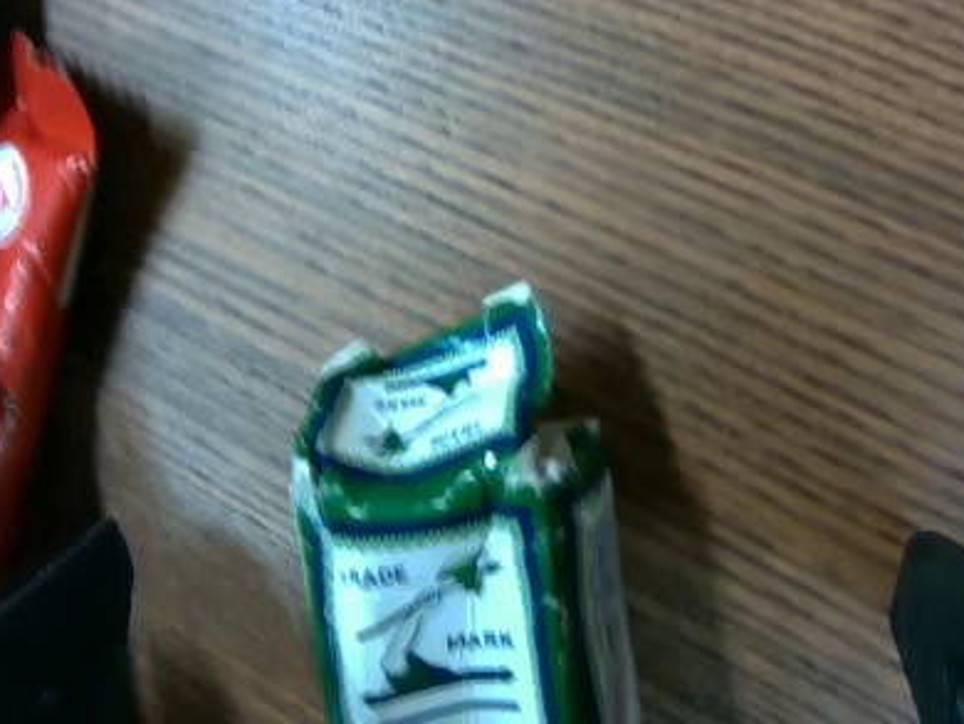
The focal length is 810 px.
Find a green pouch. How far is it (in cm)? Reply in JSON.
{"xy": [453, 497], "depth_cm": 8.0}
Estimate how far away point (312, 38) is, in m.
0.116
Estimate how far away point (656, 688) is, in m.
0.108
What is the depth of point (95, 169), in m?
0.125
